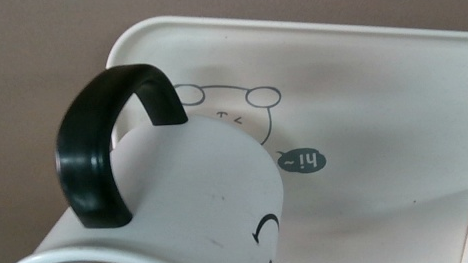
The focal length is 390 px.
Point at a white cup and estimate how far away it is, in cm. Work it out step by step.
Pixel: (198, 184)
Endpoints: (52, 229), (275, 250)
Apparent size = sqrt((275 - 52)^2 + (250 - 229)^2) = 224 px
Real size ≈ 7.9 cm
Distance = focal length * real size / apparent size = 390 * 7.9 / 224 = 13.8 cm
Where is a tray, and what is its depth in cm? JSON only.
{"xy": [382, 124], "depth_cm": 22.3}
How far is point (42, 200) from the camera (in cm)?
22.8
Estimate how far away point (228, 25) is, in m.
0.198
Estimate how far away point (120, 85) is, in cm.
11.9
